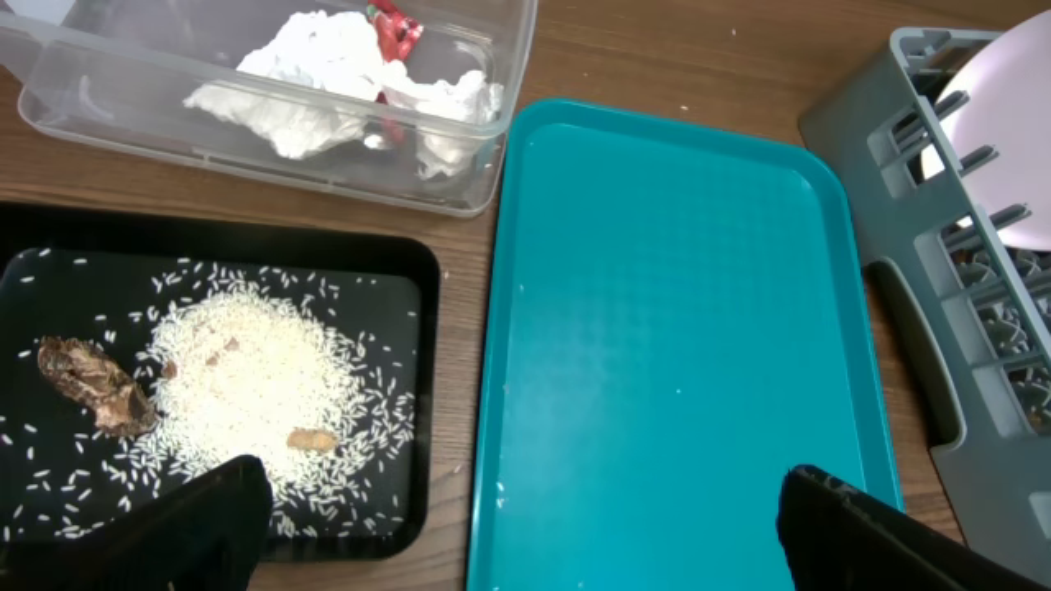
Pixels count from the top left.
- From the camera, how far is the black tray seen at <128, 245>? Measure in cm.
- I'd estimate 32.7 cm.
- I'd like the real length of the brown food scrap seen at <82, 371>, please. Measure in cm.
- That's around 7.0 cm.
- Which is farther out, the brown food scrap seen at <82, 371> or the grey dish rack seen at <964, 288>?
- The grey dish rack, by depth.
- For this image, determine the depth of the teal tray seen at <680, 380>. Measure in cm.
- Approximately 38.3 cm.
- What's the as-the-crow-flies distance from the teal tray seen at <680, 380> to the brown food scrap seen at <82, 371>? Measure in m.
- 0.362 m
